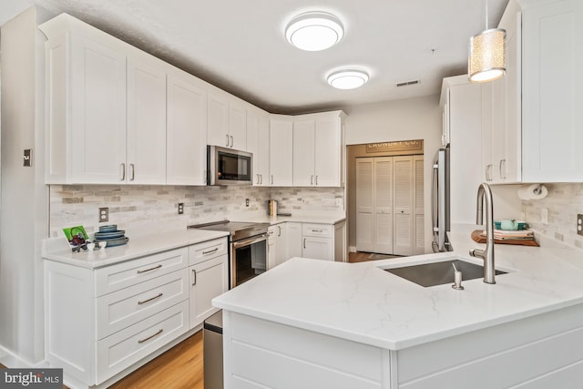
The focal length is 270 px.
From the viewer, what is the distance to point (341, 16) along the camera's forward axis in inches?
77.0

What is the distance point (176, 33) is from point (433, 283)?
2557 millimetres

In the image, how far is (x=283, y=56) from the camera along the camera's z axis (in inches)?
101

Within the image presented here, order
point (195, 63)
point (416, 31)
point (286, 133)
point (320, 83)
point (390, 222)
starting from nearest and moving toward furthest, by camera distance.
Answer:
1. point (416, 31)
2. point (195, 63)
3. point (320, 83)
4. point (286, 133)
5. point (390, 222)

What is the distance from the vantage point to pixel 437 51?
2.46 meters

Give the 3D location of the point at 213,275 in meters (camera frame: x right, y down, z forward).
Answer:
(-0.71, 0.74, 2.50)

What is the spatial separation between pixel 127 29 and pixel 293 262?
2.15 metres

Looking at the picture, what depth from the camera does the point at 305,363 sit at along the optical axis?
3.04 feet

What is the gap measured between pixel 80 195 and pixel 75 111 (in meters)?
0.63

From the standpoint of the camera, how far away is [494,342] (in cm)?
92

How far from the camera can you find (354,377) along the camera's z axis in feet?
2.80

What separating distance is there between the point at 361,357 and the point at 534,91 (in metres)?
1.63

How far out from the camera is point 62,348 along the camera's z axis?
1787 millimetres

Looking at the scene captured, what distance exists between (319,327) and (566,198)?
6.28ft

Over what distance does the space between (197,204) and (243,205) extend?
0.91 meters

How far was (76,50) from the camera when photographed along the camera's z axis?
5.76ft

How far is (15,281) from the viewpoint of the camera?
1924 mm

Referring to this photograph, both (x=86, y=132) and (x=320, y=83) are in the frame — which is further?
(x=320, y=83)

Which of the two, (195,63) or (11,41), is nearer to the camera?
(11,41)

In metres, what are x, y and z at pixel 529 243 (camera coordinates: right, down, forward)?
(1.75, 0.36, 2.02)

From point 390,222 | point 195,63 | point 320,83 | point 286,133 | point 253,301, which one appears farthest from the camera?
point 390,222

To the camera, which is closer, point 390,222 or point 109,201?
point 109,201

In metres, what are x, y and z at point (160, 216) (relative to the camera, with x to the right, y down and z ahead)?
(-1.27, 0.21, 2.66)
